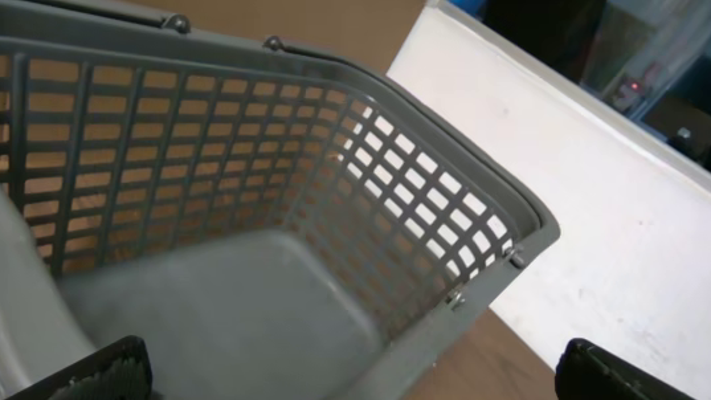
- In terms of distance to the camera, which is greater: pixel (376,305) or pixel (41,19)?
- Pixel (376,305)
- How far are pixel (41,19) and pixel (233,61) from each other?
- 0.145 meters
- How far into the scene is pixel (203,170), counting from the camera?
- 0.434 meters
